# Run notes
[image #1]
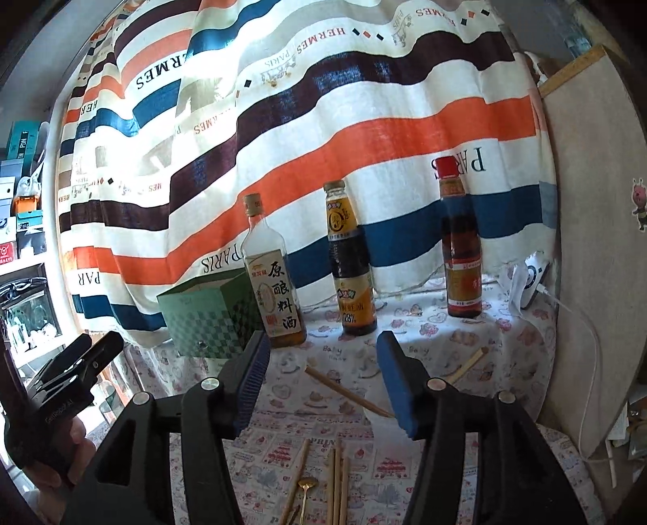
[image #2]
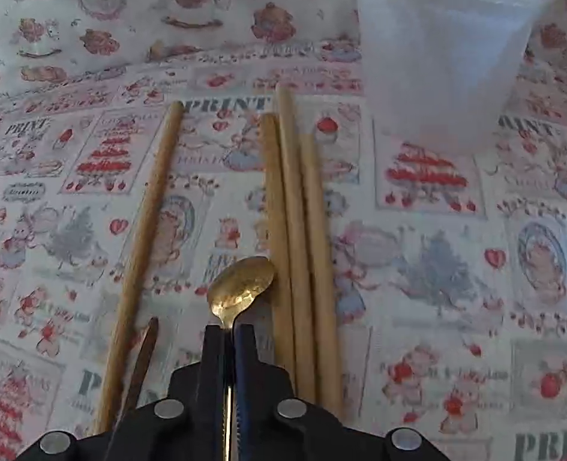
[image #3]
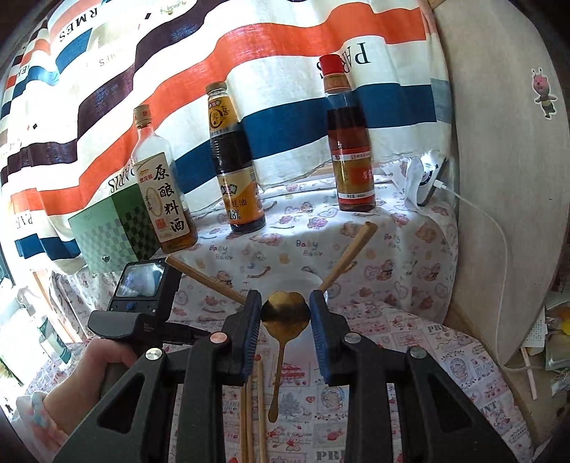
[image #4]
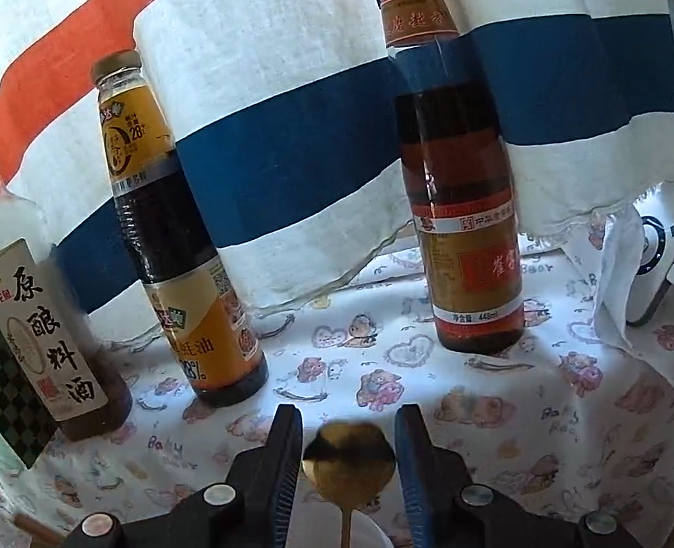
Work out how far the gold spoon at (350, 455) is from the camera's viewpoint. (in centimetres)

11.3 centimetres

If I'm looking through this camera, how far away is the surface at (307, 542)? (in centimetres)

22.3 centimetres

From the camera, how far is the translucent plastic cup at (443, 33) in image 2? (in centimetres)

11.5 centimetres

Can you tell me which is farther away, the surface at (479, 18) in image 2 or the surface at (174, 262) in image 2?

The surface at (174, 262) in image 2

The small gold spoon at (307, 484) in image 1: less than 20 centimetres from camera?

No

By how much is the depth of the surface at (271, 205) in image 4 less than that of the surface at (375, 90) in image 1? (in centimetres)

7.5 centimetres

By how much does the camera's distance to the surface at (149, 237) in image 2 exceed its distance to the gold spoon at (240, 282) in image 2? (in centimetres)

2.4 centimetres

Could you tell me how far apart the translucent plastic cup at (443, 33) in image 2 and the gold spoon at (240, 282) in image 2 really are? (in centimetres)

12.4 centimetres

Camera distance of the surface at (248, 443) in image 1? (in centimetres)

35.0 centimetres

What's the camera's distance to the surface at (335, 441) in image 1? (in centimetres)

33.9 centimetres

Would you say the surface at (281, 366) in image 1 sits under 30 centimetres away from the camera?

No

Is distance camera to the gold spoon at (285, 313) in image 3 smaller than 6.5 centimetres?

No

